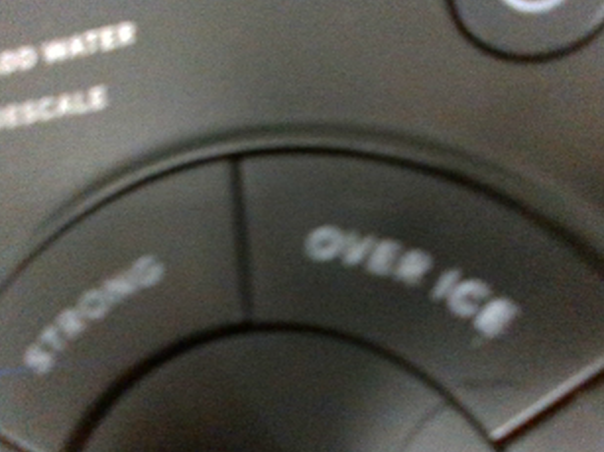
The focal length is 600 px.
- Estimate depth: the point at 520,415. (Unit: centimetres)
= 4.2
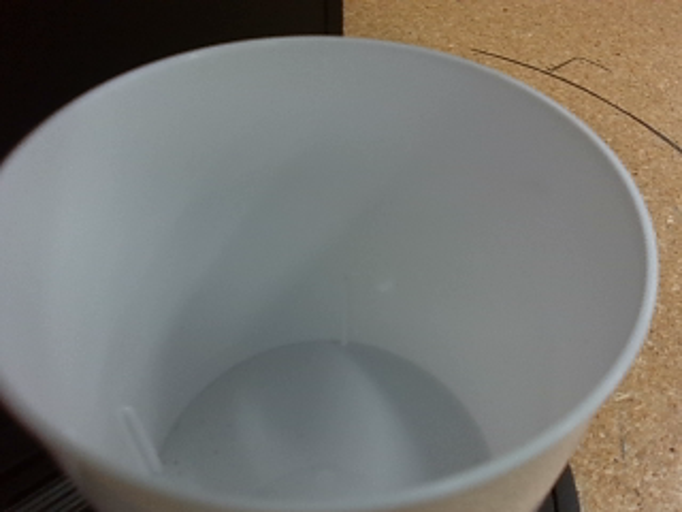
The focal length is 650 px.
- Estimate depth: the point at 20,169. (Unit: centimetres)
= 7.6
